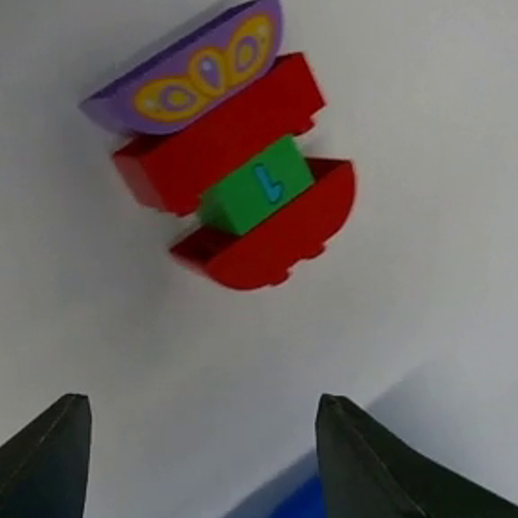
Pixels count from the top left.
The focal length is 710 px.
The spot occupied by the green brick at (250, 193) is where the curved red lego at (247, 263) needs to end up; what move in the camera's left/right, up/down and forward/back directions gets it there? Answer in centimeters. Roughly is fine.
Right: 0 cm, up: 2 cm, back: 1 cm.
Estimate the width of the green brick at (250, 193): is it below 0.8 cm? Return a boolean.
False
As seen in the frame, should the purple brick at (191, 76) be carried up or down to reach the curved red lego at (247, 263)?
Down.
